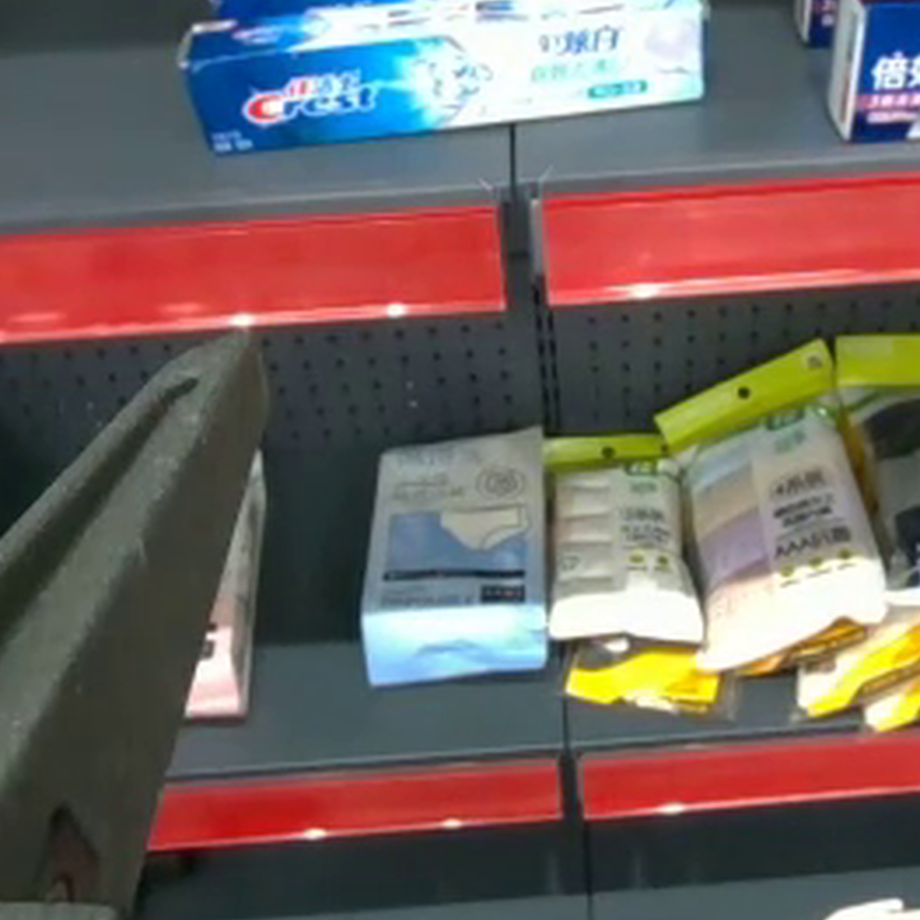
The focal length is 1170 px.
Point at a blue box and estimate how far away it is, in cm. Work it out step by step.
Location: (351, 71)
Opposite edges: (189, 92), (700, 32)
Size in the image = √((700 - 189)² + (92 - 32)²) = 515 px
Actual size ≈ 19.4 cm
Depth = focal length · actual size / size in the image = 1170 · 19.4 / 515 = 44.1 cm
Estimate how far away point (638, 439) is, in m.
0.88
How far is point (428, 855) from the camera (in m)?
1.06
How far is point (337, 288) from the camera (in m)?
0.43
